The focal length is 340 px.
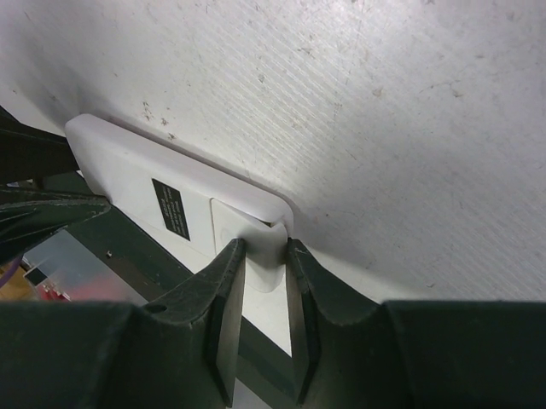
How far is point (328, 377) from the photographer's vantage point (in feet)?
0.20

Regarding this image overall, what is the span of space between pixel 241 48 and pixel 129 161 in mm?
80

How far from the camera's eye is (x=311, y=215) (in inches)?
5.51

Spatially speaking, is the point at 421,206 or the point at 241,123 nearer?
the point at 421,206

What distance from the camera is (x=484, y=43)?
75 millimetres

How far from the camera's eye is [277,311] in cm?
21.0

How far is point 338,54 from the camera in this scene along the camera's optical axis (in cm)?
9.4

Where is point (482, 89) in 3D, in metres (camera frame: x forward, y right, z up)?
(0.080, 0.051, 0.027)

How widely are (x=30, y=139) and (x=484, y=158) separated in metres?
0.21

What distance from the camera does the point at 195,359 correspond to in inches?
2.13

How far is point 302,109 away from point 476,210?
0.203 feet

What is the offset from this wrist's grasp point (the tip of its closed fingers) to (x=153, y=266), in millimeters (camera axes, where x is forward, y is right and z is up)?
(133, -97, -34)

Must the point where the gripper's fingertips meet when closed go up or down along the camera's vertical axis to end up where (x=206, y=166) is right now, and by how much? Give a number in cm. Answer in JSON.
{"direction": "up", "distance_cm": 3.5}

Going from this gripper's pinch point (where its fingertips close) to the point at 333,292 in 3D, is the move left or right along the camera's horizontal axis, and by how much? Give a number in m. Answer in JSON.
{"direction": "right", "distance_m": 0.019}

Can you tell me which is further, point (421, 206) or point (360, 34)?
point (421, 206)

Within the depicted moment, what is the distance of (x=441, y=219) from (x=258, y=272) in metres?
0.08

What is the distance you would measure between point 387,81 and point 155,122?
111 millimetres

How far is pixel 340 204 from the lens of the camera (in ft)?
0.42

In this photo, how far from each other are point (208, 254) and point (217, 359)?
4.13 inches

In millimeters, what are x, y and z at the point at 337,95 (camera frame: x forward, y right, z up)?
(102, 20, 33)

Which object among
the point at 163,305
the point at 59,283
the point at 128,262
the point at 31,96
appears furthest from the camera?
the point at 59,283

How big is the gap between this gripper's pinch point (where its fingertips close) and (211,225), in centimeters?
2.6

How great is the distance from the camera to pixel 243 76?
0.12 meters

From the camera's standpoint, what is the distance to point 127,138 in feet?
0.53

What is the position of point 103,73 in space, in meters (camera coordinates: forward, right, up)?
(0.159, -0.080, 0.062)

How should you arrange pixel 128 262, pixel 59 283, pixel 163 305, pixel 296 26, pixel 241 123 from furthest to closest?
1. pixel 59 283
2. pixel 128 262
3. pixel 241 123
4. pixel 296 26
5. pixel 163 305
